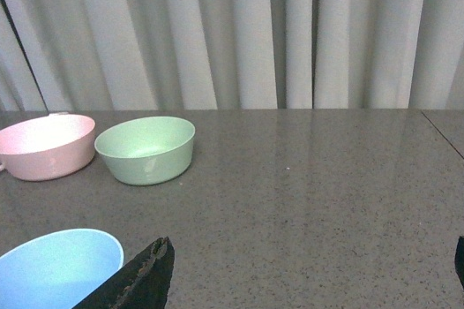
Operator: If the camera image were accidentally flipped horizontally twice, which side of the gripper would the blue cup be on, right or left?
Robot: left
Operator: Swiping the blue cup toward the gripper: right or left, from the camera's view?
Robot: right
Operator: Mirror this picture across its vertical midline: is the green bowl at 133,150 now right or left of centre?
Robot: right
